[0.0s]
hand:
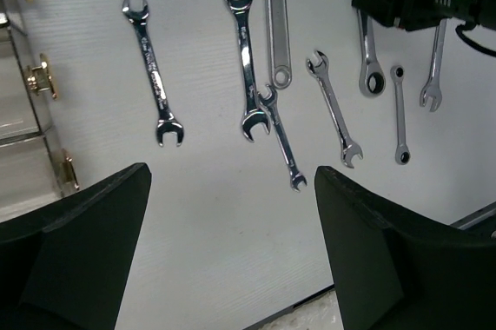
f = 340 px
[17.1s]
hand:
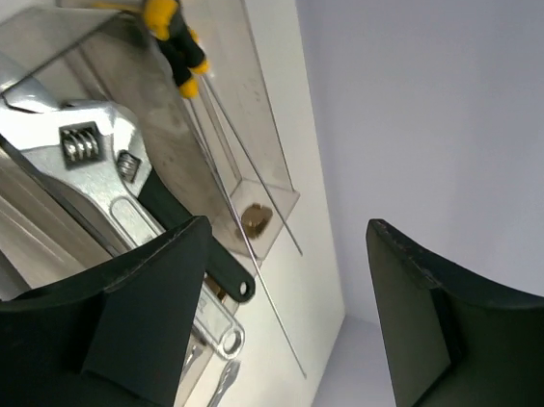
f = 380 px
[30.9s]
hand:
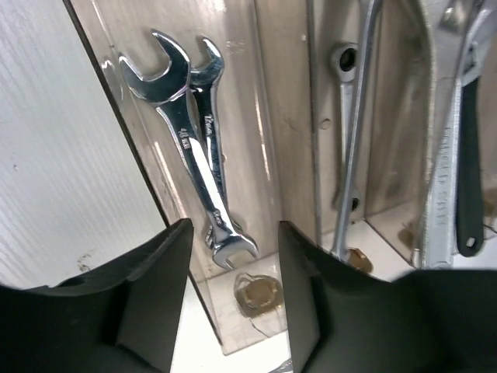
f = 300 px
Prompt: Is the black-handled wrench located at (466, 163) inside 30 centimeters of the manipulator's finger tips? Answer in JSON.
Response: {"answer": true}

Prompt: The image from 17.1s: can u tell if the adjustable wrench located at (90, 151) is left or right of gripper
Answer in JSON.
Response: {"answer": "left"}

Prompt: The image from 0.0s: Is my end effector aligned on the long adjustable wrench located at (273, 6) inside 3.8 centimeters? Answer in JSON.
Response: {"answer": false}

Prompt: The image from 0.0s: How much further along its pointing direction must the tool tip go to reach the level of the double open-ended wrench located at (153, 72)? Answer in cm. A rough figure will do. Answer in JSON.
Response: {"answer_cm": 18}

